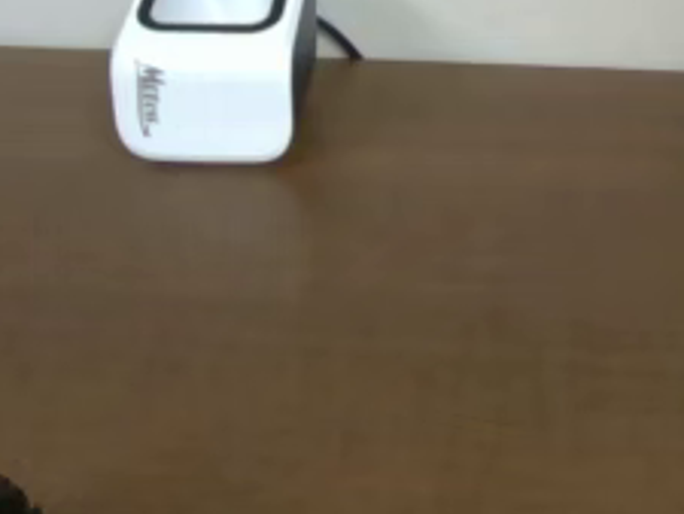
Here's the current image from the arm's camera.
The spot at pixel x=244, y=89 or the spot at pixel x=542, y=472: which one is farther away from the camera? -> the spot at pixel x=244, y=89
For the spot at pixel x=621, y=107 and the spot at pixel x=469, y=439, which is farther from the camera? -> the spot at pixel x=621, y=107
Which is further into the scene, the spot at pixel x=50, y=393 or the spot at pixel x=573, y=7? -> the spot at pixel x=573, y=7
